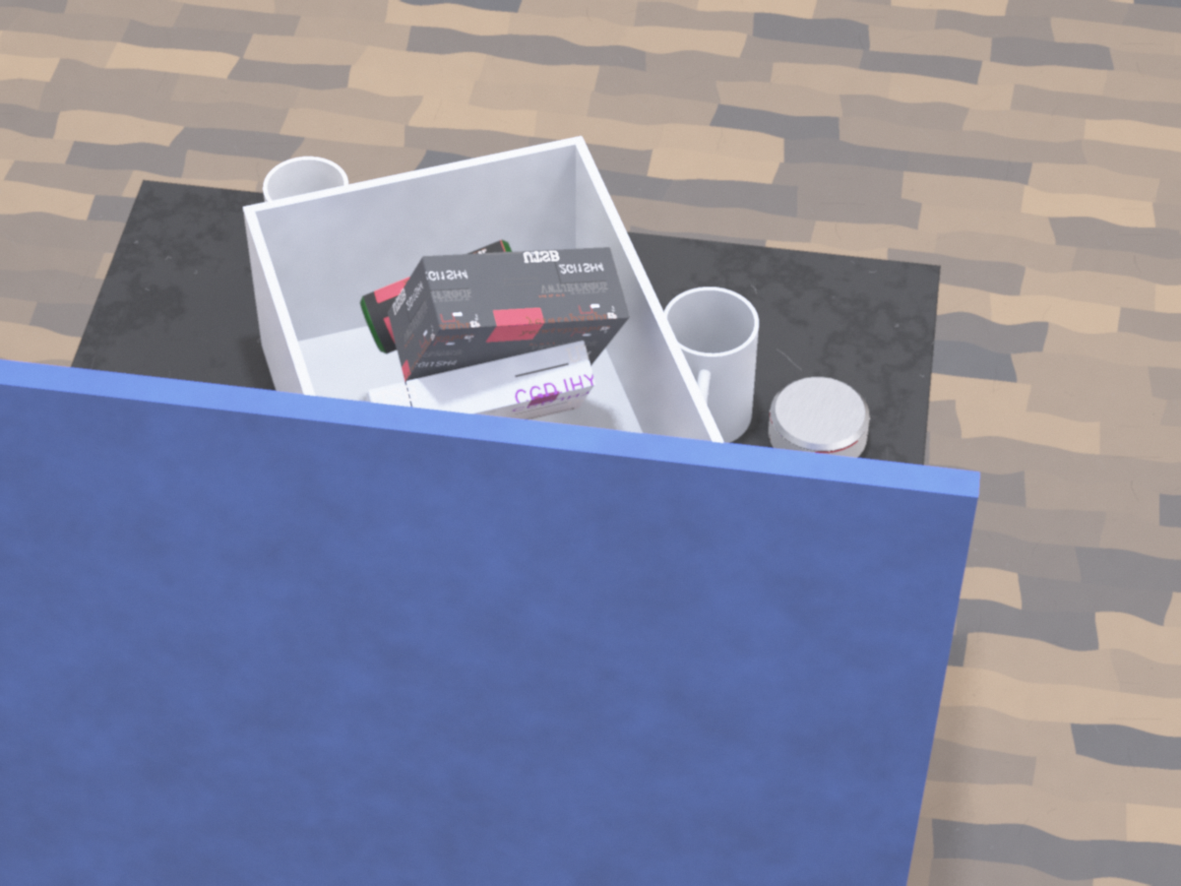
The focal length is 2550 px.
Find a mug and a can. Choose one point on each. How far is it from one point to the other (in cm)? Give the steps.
Mug: at (727, 337), depth ≈ 220.7 cm
Can: at (819, 417), depth ≈ 218.1 cm
Gap across the image ≈ 10.4 cm
Depth gap = 220.7 - 218.1 = 2.6 cm
Straight-line distance = √(gap across the image² + depth gap²) = √(10.4² + 2.6²) = 10.7 cm
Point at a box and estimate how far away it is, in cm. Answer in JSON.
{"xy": [502, 386], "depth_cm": 205.6}
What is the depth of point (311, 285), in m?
2.236
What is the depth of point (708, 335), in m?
2.212
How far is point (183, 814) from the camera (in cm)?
192.7
